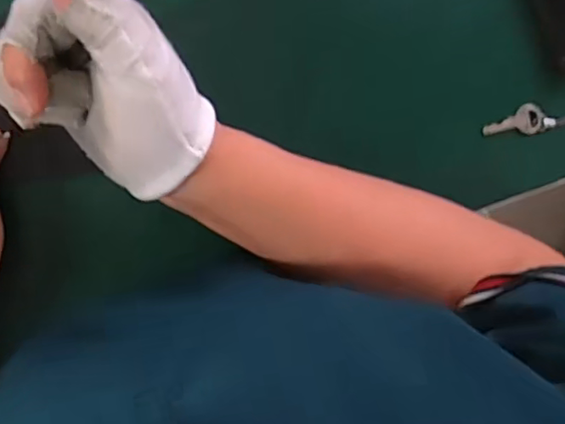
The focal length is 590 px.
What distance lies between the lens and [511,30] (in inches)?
15.59

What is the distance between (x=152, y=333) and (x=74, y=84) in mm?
123

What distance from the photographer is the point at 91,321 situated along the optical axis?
1.024 feet

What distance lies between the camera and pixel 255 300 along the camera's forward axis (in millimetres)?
284

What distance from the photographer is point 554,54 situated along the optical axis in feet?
1.313

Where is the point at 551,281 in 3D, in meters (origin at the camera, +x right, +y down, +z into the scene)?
(0.127, 0.033, 0.322)

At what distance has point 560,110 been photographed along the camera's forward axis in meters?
0.409

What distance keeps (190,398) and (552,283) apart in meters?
0.192

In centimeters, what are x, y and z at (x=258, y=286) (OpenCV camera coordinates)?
(-1.4, 3.7, 30.0)

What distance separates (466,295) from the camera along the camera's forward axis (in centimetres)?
32.2

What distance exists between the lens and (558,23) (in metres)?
0.398

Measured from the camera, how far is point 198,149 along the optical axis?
0.264 meters

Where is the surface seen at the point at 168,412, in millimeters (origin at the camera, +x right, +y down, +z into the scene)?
(-44, 74, 219)

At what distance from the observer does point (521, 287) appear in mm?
313
